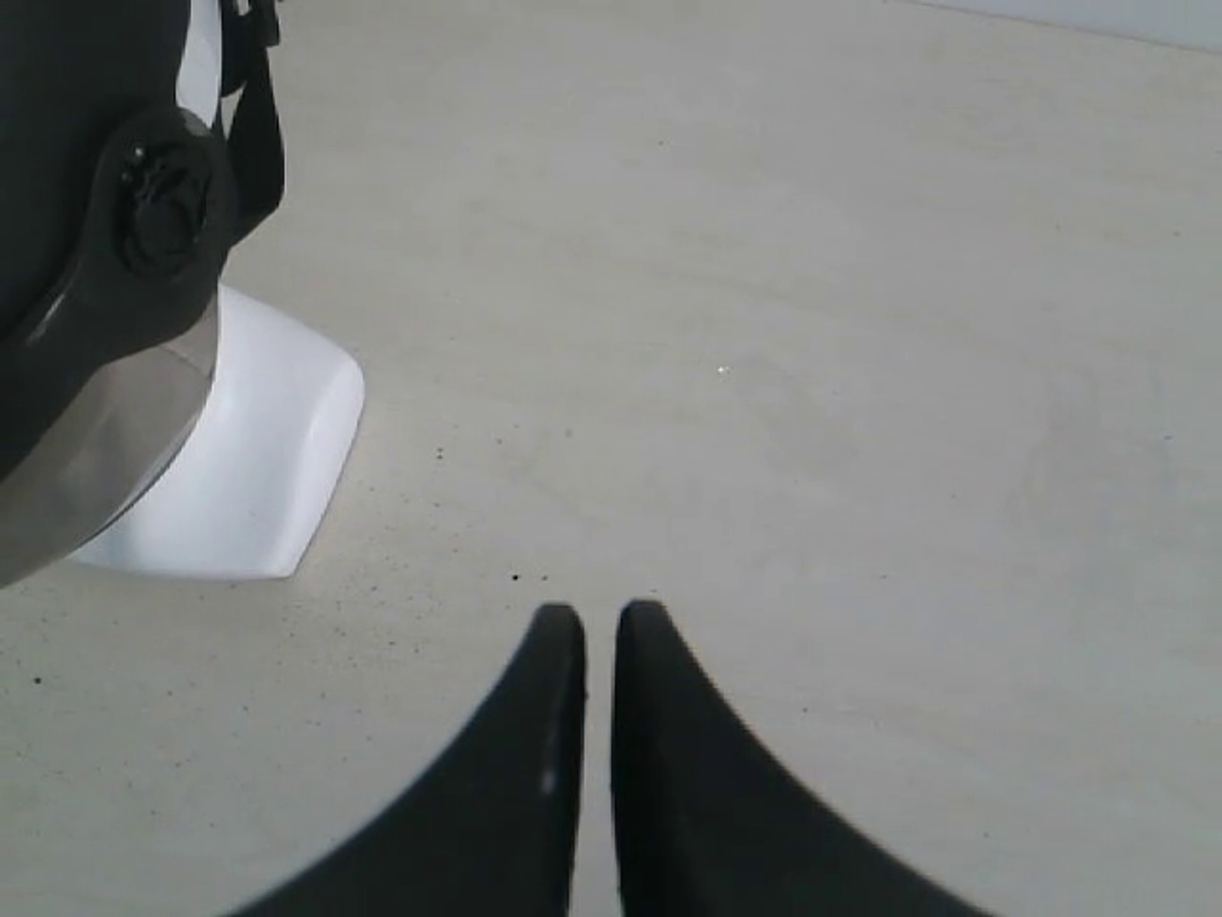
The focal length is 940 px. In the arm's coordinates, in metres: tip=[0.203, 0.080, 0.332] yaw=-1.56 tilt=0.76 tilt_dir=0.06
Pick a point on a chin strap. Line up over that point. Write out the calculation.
Chin strap: pixel (256, 144)
Going straight down, the gripper lands at: (619, 776)
Offset right in the picture ≈ -0.109 m
Offset up in the picture ≈ 0.166 m
Picture right, in the arm's axes = (cos(yaw), sin(yaw)) = (cos(-1.56), sin(-1.56)) = (0.011, -1.000)
Picture up, in the arm's axes = (-sin(yaw), cos(yaw)) = (1.000, 0.011)
Move = offset right × picture right + offset up × picture up = -0.109 × (0.011, -1.000) + 0.166 × (1.000, 0.011) = (0.165, 0.111) m
Target = tip + move = (0.203, 0.080) + (0.165, 0.111) = (0.368, 0.191) m
Length of the move = √(0.165² + 0.111²) = 0.199 m
Lined up before the move (within 0.02 m)? 0.199 ≥ 0.02, so no
